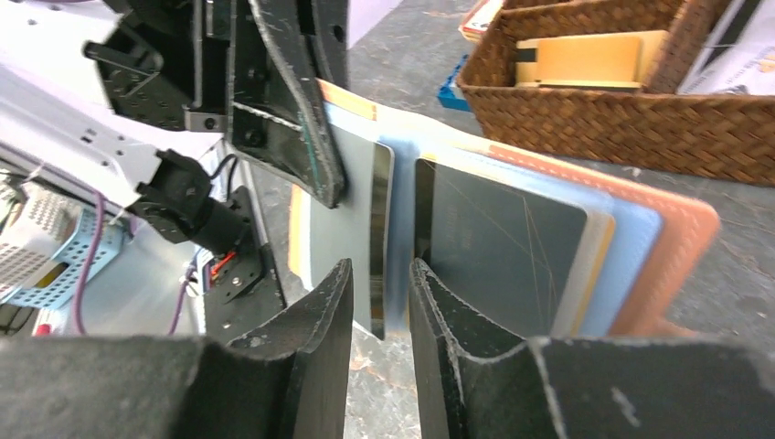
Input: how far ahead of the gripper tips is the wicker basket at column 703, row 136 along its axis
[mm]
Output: 111 mm
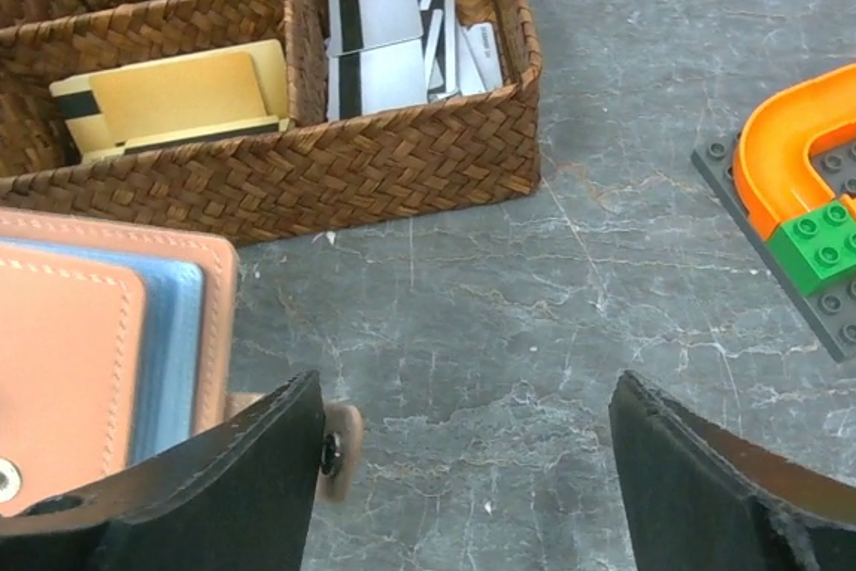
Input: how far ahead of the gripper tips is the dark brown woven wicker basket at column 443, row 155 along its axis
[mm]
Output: 162 mm
